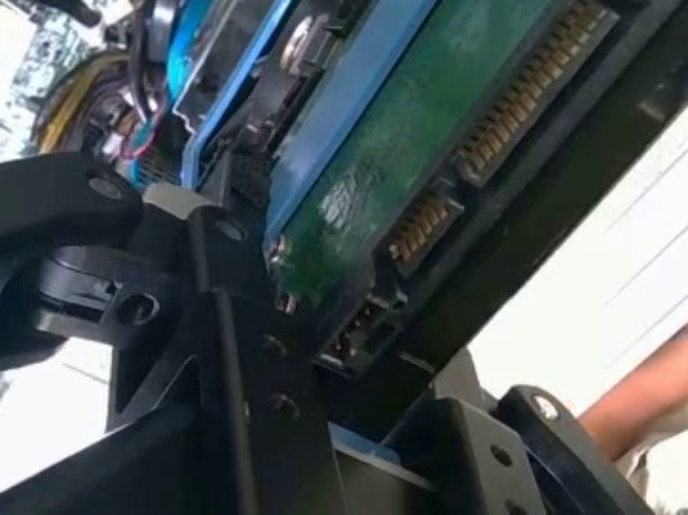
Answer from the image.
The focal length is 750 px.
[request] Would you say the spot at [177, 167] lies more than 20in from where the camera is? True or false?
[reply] false
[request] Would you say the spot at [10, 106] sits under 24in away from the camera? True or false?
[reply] true
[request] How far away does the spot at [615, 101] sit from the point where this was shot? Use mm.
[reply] 90mm
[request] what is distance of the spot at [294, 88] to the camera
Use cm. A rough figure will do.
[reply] 15cm
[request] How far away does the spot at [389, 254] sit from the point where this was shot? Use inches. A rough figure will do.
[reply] 4in
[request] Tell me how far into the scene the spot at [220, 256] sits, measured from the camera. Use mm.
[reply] 108mm
